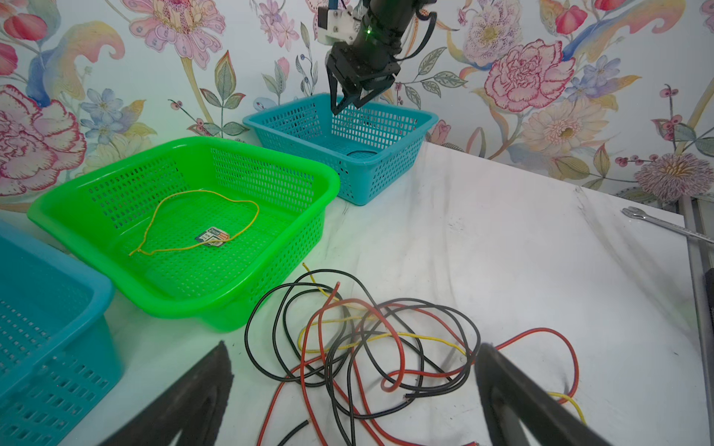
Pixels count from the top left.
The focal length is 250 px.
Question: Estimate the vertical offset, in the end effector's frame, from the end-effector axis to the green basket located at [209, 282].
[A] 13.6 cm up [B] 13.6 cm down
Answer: B

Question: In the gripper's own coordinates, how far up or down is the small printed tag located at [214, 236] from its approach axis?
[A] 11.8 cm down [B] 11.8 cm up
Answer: A

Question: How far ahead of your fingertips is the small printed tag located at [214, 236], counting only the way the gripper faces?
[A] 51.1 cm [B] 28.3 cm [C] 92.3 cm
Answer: B

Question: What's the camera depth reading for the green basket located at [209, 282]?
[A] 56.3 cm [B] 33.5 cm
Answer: B

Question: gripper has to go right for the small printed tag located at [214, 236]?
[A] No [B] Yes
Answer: A

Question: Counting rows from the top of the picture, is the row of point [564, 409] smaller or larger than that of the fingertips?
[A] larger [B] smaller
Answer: A

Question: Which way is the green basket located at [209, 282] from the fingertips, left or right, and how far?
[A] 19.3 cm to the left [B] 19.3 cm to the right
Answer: A

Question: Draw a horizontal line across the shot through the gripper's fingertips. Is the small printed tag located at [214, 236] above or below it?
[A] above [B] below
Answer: A

